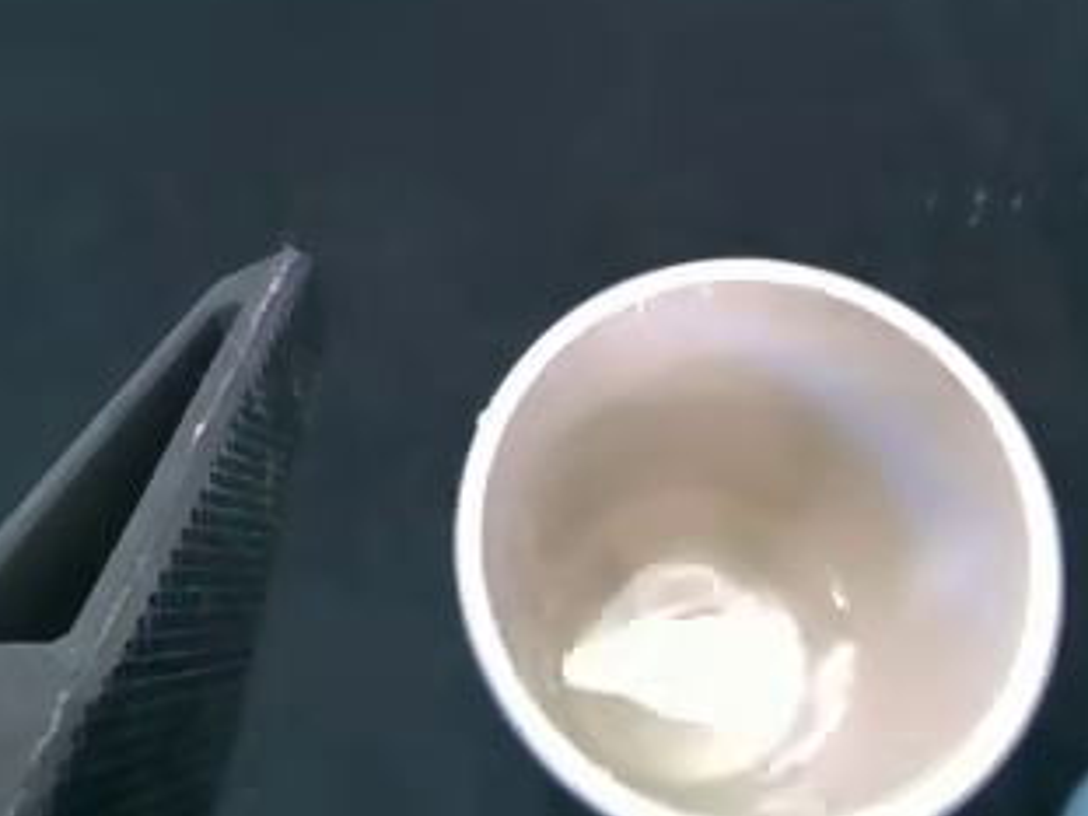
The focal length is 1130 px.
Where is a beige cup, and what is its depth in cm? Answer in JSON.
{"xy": [662, 653], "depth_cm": 22.6}
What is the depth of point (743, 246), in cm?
27.7
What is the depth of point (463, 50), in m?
0.304
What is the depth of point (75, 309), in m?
0.268
